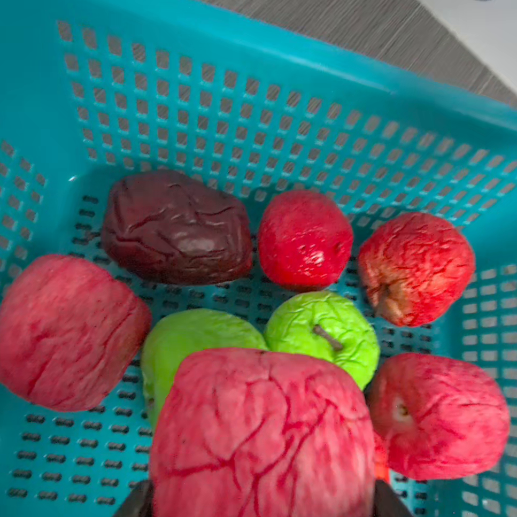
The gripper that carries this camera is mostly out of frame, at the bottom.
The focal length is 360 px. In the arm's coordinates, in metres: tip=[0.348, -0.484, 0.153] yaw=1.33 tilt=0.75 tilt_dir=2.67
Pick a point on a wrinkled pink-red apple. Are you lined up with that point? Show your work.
Wrinkled pink-red apple: pixel (260, 493)
Where the gripper would land if lowered straight down: (251, 506)
Error right in the picture ≈ -0.004 m
Error up in the picture ≈ 0.008 m
Picture right, in the arm's axes = (cos(yaw), sin(yaw)) = (cos(1.33), sin(1.33)) = (0.238, 0.971)
Picture up, in the arm's axes = (-sin(yaw), cos(yaw)) = (-0.971, 0.238)
Move = error right × picture right + error up × picture up = -0.004 × (0.238, 0.971) + 0.008 × (-0.971, 0.238) = (-0.009, -0.002) m
Target = tip + move = (0.348, -0.484) + (-0.009, -0.002) = (0.339, -0.486) m
Distance to move = √((-0.009)² + (-0.002)²) = 0.009 m
Lined up (within 0.02 m)? 0.009 < 0.02, so yes
